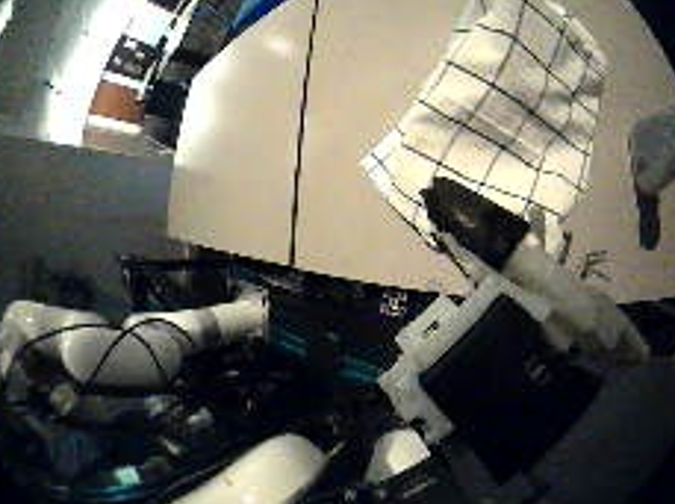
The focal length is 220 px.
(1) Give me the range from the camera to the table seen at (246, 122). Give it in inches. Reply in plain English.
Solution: 20.5 in.
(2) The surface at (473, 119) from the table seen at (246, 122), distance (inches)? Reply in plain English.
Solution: The distance is about 22.2 in.
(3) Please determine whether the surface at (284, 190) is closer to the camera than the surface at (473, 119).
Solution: no
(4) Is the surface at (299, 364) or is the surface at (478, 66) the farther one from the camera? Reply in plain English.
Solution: The surface at (299, 364).
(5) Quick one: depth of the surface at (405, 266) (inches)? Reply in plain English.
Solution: Around 12.2 in.
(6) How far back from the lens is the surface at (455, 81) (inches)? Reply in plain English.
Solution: It's roughly 6.9 in from the lens.
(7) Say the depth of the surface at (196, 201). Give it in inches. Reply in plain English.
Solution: I'd estimate 27.0 in.
